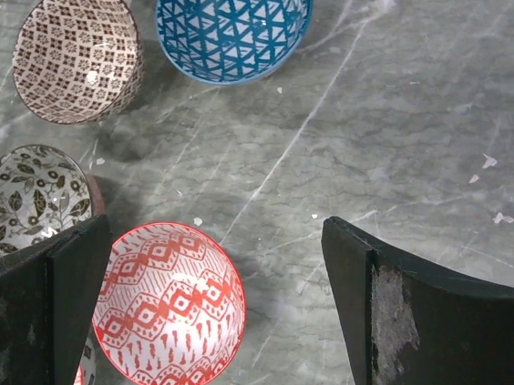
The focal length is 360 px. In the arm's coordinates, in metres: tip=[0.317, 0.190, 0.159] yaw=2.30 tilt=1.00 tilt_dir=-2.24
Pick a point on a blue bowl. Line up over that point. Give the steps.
Blue bowl: pixel (231, 21)
Going straight down, the gripper lands at: (273, 217)
Gap right in the picture ≈ -0.032 m
Gap up in the picture ≈ 0.165 m
Picture right, in the arm's axes = (cos(yaw), sin(yaw)) = (cos(2.30), sin(2.30)) = (-0.666, 0.746)
Picture up, in the arm's axes = (-sin(yaw), cos(yaw)) = (-0.746, -0.666)
Move = gap right · picture right + gap up · picture up = -0.032 · (-0.666, 0.746) + 0.165 · (-0.746, -0.666) = (-0.102, -0.134) m
Target = tip + move = (0.317, 0.190) + (-0.102, -0.134) = (0.215, 0.056) m
Distance to move = √((-0.102)² + (-0.134)²) = 0.168 m
Already lined up (within 0.02 m)? 0.168 ≥ 0.02, so no
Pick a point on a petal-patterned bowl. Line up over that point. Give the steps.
Petal-patterned bowl: pixel (77, 64)
Going straight down, the gripper lands at: (273, 217)
Gap right in the picture ≈ -0.178 m
Gap up in the picture ≈ 0.142 m
Picture right, in the arm's axes = (cos(yaw), sin(yaw)) = (cos(2.30), sin(2.30)) = (-0.666, 0.746)
Picture up, in the arm's axes = (-sin(yaw), cos(yaw)) = (-0.746, -0.666)
Move = gap right · picture right + gap up · picture up = -0.178 · (-0.666, 0.746) + 0.142 · (-0.746, -0.666) = (0.013, -0.227) m
Target = tip + move = (0.317, 0.190) + (0.013, -0.227) = (0.330, -0.037) m
Distance to move = √(0.013² + (-0.227)²) = 0.227 m
Already lined up (within 0.02 m)? 0.227 ≥ 0.02, so no
